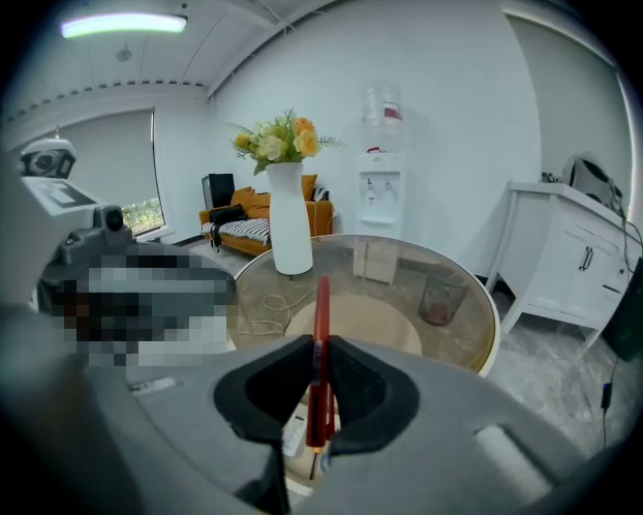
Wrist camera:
Question: Which of these two is further from the camera: the point at (455, 186), the point at (233, 183)?
Answer: the point at (233, 183)

Question: What's the distance from my viewpoint to the point at (450, 167)? Use inches.
Answer: about 30.8 inches

Question: Say how far the point at (224, 204) is from the point at (344, 138). Use inches.
Answer: about 79.2 inches

Question: i need the depth for the point at (204, 248)
Use inches.
Answer: about 78.1 inches

Question: What's the straight distance from the point at (402, 151) over to the point at (233, 183)? Use inches.
Answer: about 95.3 inches

Question: Where along the depth axis is the point at (344, 138), counting from the camera? Use inches.
Answer: about 43.4 inches

